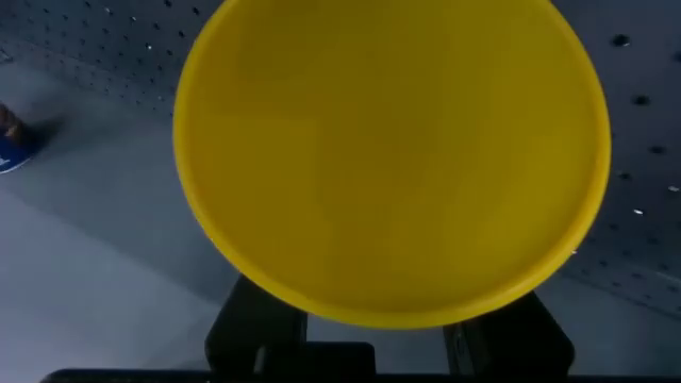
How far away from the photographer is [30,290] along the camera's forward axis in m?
0.29

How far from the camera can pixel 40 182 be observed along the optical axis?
356mm

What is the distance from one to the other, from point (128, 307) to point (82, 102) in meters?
0.27

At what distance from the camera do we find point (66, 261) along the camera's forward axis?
0.31 metres

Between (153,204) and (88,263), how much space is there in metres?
0.07

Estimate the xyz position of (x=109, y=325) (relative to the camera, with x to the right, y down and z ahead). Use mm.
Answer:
(-178, 101, 276)

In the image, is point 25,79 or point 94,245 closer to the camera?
point 94,245

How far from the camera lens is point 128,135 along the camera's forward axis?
37.9 centimetres

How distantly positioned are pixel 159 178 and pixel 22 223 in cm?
12.8

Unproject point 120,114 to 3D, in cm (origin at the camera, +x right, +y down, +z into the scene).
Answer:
(-24.2, -9.4, 39.3)

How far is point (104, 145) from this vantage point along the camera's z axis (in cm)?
37.5

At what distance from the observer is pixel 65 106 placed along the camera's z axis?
407 millimetres

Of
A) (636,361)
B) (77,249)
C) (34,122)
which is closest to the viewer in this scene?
(636,361)

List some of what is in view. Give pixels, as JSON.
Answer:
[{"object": "yellow lid", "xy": [392, 159]}]

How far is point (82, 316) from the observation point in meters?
0.28

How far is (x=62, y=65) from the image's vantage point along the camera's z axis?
0.40 m

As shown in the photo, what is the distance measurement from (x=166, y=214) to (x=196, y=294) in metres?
0.09

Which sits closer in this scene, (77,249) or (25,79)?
(77,249)
